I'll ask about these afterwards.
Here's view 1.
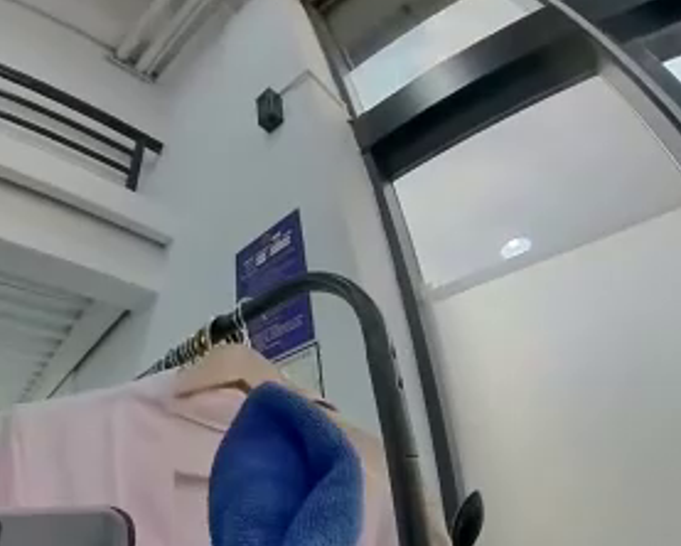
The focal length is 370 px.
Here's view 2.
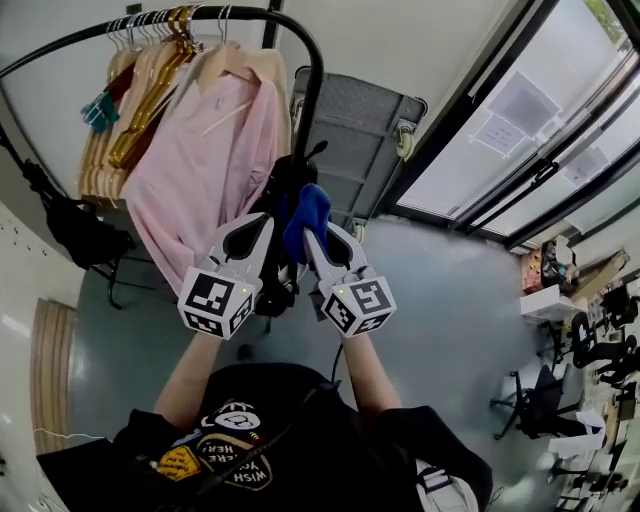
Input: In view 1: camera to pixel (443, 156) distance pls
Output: Roughly 1.43 meters
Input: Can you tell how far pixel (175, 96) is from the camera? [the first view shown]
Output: Roughly 2.73 meters
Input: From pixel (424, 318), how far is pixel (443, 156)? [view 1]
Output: Roughly 0.67 meters
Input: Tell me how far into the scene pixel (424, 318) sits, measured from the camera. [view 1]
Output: Roughly 1.10 meters
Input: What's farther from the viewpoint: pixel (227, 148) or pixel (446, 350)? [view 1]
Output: Pixel (227, 148)
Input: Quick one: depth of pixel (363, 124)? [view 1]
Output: Roughly 1.58 meters
